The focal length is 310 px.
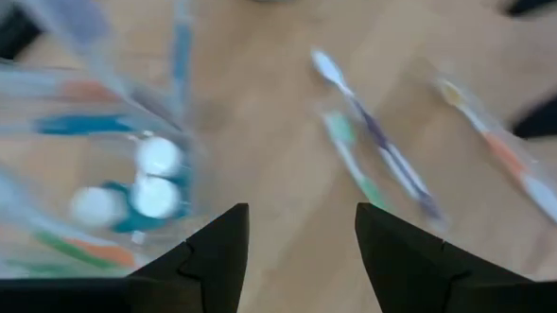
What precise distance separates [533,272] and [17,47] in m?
0.50

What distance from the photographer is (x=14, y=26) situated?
263mm

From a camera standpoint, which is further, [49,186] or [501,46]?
[501,46]

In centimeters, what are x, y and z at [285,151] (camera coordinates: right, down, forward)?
(0.6, -0.4, 27.6)

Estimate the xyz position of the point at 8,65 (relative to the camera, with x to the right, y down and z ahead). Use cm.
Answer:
(-24.7, -8.3, 27.3)

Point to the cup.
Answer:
(110, 184)

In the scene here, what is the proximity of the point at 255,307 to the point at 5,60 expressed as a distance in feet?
1.02

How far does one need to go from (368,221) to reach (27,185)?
11.45 inches

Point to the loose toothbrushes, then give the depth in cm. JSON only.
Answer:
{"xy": [370, 129], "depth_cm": 27.7}

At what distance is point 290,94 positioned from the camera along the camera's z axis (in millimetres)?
287

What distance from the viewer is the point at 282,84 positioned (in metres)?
0.29

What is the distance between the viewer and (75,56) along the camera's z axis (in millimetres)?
279

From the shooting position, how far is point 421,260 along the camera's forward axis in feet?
0.22

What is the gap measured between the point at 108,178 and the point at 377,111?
9.86 inches

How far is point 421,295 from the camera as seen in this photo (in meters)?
0.07

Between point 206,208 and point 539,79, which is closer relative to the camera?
point 206,208

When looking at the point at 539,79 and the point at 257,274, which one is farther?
the point at 539,79

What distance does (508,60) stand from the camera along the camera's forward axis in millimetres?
311

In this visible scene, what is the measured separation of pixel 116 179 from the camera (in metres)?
0.26
